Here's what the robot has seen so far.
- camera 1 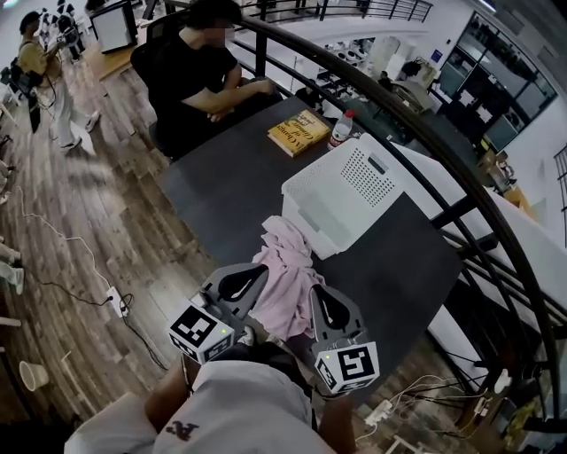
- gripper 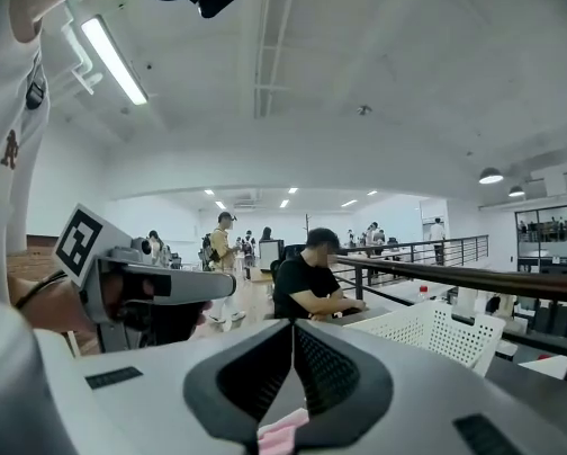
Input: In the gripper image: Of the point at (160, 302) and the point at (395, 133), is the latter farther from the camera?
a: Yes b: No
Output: a: Yes
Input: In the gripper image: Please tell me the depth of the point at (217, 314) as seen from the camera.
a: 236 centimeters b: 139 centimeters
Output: a: 236 centimeters
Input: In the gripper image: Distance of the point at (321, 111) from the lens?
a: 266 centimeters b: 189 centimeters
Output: a: 266 centimeters
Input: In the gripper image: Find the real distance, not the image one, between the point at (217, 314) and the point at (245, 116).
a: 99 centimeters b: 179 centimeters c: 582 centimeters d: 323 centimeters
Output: d: 323 centimeters
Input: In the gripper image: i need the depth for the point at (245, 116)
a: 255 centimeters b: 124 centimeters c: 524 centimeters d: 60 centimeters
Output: a: 255 centimeters
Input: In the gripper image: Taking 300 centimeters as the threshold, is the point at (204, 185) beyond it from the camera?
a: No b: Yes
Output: a: No
